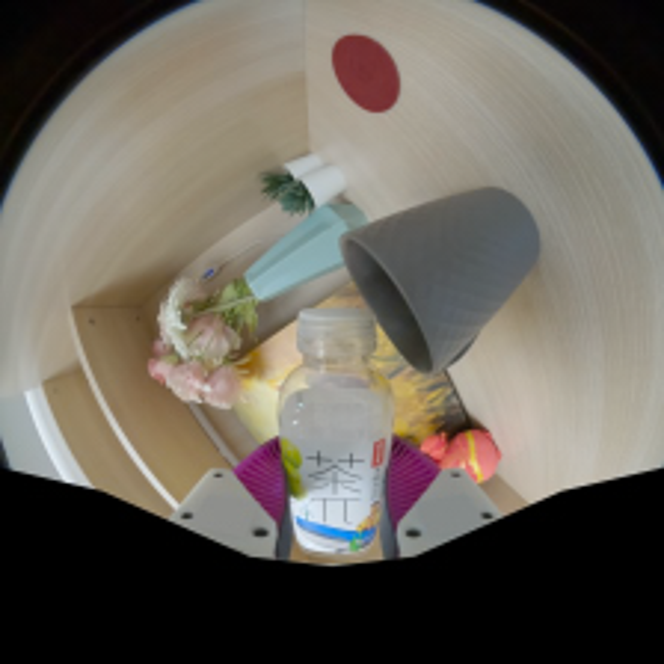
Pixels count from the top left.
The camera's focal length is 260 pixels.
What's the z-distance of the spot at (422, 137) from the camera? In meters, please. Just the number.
0.147
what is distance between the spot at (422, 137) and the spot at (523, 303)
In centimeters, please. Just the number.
15.0
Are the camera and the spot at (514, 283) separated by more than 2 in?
yes
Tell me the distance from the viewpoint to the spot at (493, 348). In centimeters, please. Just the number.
24.1
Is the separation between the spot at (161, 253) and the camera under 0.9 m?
yes
